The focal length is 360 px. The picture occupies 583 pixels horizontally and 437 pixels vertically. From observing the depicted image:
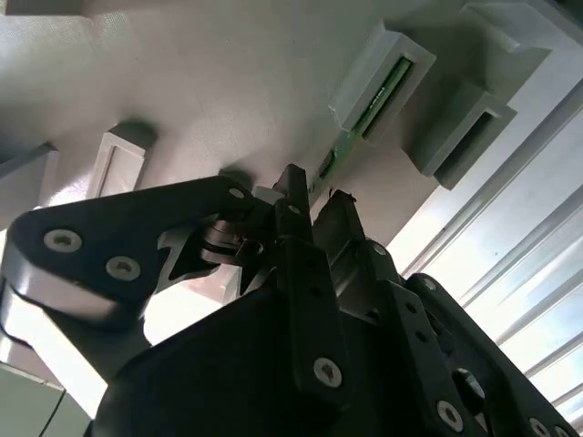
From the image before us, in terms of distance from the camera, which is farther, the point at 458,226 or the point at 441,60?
the point at 458,226

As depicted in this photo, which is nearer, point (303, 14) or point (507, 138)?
point (303, 14)

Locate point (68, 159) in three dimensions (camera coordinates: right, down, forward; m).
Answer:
(-0.101, -0.025, 0.163)

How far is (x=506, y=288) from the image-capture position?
200 millimetres

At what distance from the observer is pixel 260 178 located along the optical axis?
16.4cm

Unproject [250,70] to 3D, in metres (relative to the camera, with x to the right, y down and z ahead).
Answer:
(-0.015, -0.057, 0.141)

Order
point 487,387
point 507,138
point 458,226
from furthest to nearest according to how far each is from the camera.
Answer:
point 458,226 → point 507,138 → point 487,387

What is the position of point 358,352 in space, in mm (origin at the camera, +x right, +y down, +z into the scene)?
(15, 31, 82)

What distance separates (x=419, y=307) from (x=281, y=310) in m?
0.040

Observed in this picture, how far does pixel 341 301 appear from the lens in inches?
4.73

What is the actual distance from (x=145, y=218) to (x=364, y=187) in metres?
0.104

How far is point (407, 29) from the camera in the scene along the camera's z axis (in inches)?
5.20

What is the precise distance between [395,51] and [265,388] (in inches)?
4.20

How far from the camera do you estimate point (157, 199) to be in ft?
0.314

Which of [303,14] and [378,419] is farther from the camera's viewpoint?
[303,14]

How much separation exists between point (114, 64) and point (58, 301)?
0.358 feet

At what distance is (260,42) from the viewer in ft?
0.446

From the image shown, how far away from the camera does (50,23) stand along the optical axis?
0.135 meters

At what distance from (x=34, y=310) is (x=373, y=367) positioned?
0.231ft

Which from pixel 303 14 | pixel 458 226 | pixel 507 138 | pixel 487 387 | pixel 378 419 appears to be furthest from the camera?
pixel 458 226

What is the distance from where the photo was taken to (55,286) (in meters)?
0.066

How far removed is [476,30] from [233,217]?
0.112 metres

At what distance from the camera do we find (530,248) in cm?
18.6
